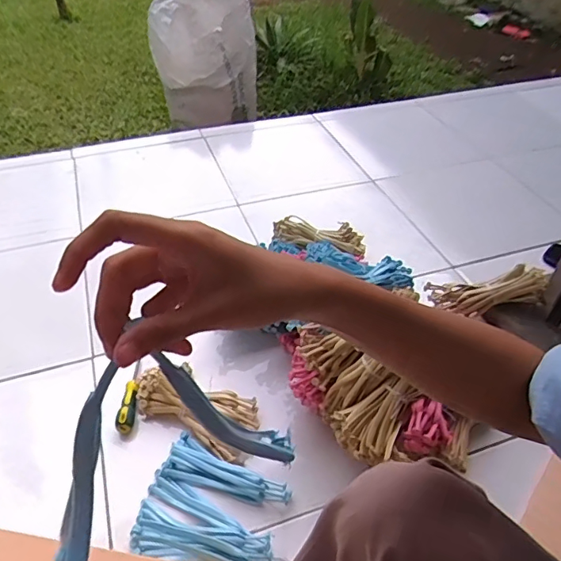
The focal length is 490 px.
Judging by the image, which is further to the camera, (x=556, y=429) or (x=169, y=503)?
(x=169, y=503)

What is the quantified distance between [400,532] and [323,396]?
0.420 metres

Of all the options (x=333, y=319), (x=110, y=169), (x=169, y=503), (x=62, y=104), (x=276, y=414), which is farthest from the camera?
(x=62, y=104)

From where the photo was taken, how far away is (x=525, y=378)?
1.096 feet

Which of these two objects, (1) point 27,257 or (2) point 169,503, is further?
(1) point 27,257

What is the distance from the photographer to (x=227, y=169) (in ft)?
5.918

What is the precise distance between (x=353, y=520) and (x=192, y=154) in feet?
4.388

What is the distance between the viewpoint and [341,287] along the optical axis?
0.937 feet

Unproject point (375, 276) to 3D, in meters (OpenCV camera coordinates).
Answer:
(0.164, -0.007, 0.850)

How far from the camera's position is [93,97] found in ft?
7.312

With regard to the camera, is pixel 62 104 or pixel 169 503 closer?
pixel 169 503

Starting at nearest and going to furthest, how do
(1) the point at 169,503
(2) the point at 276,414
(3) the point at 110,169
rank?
(1) the point at 169,503 < (2) the point at 276,414 < (3) the point at 110,169

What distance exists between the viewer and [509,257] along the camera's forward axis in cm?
109.8

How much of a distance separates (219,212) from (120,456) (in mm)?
649

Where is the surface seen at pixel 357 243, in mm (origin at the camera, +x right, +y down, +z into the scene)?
(170, -81, 1088)

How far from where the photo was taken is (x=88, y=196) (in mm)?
1306

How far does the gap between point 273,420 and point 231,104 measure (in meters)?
1.210

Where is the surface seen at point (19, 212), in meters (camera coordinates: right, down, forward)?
(-0.649, -0.168, 1.229)

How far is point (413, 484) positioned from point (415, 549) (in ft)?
0.136

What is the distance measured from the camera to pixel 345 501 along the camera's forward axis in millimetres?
375

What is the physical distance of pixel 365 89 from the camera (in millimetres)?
2182

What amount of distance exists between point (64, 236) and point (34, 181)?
0.242 m

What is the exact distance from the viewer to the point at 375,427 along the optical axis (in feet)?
2.287
